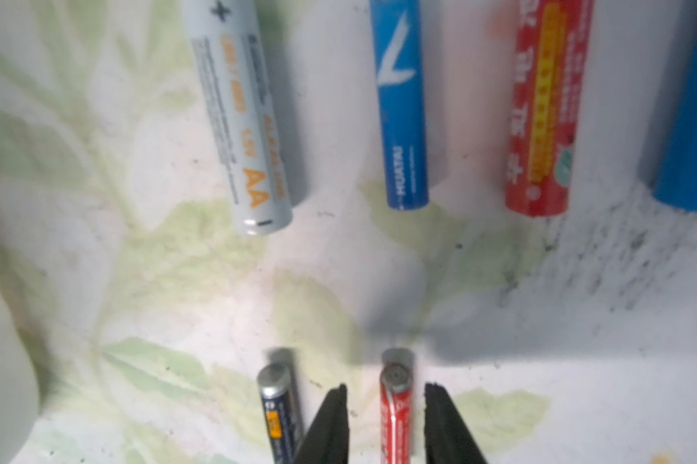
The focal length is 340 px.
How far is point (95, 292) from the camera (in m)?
0.101
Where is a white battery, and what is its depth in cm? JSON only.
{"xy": [218, 9], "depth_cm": 6.3}
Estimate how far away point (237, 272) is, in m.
0.096
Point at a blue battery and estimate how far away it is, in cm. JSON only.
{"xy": [395, 1], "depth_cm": 6.4}
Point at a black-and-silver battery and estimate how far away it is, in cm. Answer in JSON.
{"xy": [274, 380], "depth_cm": 10.1}
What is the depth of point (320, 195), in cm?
8.7
